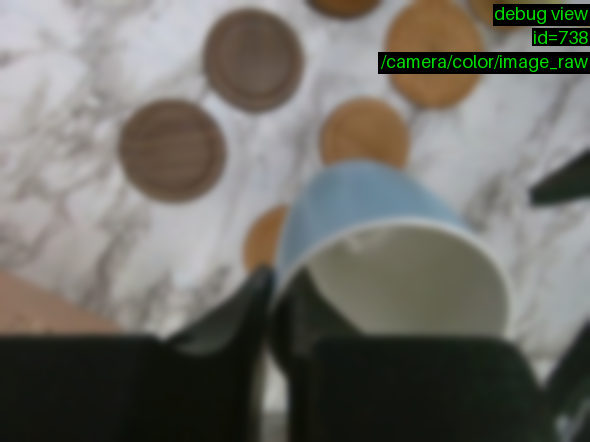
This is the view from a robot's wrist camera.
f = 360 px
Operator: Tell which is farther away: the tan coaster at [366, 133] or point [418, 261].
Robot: The tan coaster at [366, 133].
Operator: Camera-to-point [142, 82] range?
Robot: 31.3 cm.
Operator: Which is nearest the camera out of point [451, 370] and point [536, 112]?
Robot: Point [451, 370].
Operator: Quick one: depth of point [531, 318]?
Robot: 41.1 cm.
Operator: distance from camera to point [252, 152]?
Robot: 33.5 cm.
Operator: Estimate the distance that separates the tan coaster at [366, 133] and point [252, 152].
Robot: 11.1 cm.
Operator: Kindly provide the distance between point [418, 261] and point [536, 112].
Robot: 33.5 cm.
